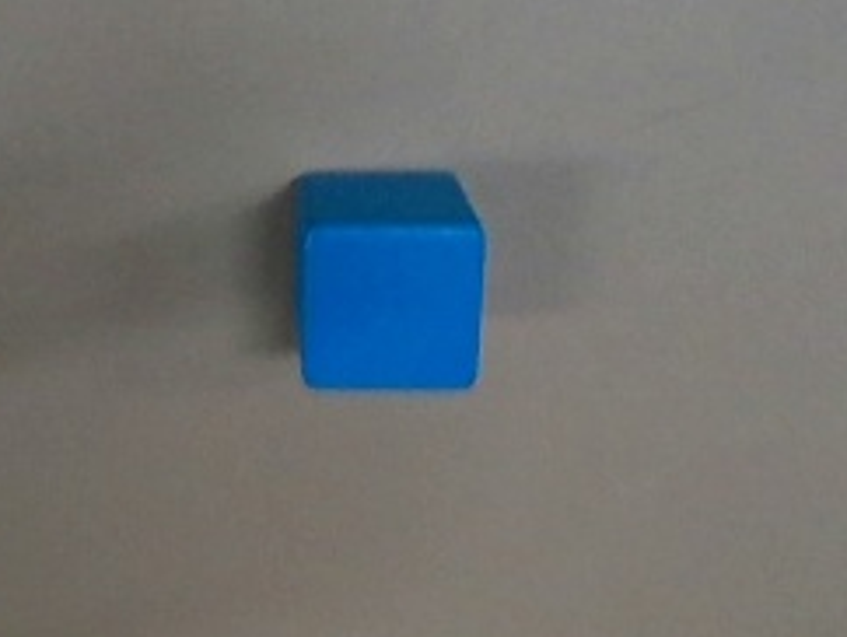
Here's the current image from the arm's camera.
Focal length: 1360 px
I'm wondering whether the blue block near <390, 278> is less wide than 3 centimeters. No.
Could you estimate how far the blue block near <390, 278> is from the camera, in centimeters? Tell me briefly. The camera is separated from the blue block near <390, 278> by 37.2 centimeters.
